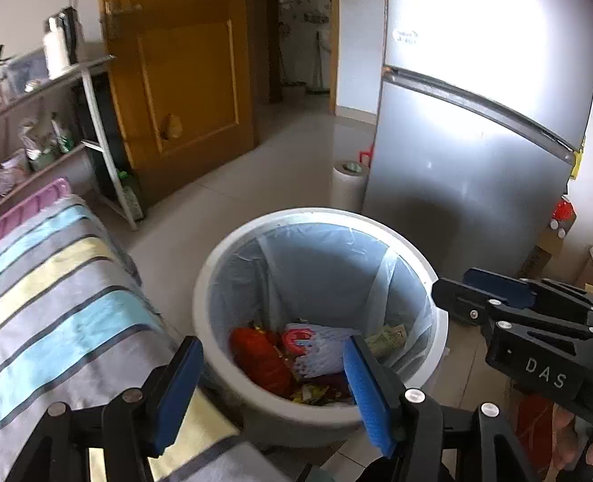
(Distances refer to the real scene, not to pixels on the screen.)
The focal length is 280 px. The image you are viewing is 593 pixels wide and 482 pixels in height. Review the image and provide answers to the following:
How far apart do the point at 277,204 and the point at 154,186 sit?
572mm

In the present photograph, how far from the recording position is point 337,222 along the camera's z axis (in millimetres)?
333

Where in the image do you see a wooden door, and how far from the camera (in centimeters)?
[186,63], 98.0 centimeters

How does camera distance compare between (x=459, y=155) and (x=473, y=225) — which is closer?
(x=459, y=155)

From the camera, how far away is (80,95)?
0.82 metres

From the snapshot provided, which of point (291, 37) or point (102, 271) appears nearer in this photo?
point (102, 271)

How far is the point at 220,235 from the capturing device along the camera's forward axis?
1024 millimetres

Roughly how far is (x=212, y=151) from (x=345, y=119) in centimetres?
141.7

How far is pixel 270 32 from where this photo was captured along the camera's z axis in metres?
2.18

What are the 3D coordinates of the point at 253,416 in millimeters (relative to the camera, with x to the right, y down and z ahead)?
(-31, 136, 182)

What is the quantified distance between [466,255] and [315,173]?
0.95 m

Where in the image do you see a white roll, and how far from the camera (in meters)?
[348, 184], 0.891 meters

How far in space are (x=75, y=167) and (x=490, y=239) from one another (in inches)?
61.27

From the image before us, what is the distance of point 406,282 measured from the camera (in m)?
0.29

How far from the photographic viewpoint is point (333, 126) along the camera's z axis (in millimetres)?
2091

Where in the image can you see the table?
(29, 319)

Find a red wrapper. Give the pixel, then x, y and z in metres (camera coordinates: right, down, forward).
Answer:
[258, 355], at (-0.042, 0.129, 0.292)

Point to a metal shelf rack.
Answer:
(91, 103)

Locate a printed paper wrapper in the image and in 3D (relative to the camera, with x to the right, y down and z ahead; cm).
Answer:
(388, 337), at (10.6, 10.6, 28.6)

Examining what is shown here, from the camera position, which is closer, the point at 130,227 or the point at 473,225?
the point at 473,225

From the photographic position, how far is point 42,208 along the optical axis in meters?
0.63

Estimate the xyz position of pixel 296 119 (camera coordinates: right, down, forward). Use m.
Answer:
(0.015, -1.034, 2.190)

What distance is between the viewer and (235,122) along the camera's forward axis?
4.590 ft
